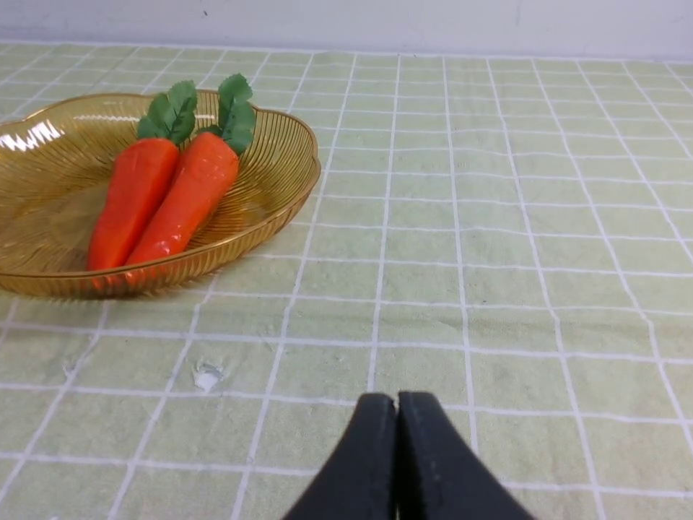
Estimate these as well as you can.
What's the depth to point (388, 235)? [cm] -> Somewhere near 42.2 cm.
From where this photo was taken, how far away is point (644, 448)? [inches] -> Approximately 10.9 in.
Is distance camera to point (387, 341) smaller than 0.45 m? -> yep
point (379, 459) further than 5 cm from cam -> yep
